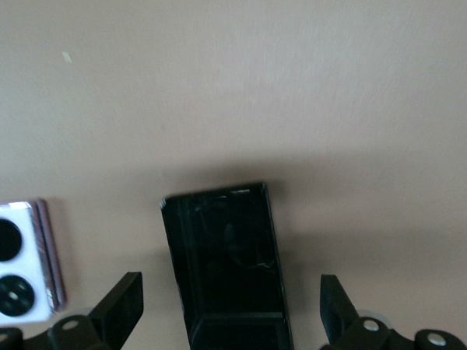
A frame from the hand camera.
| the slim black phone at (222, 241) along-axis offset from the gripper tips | 2.9 cm |
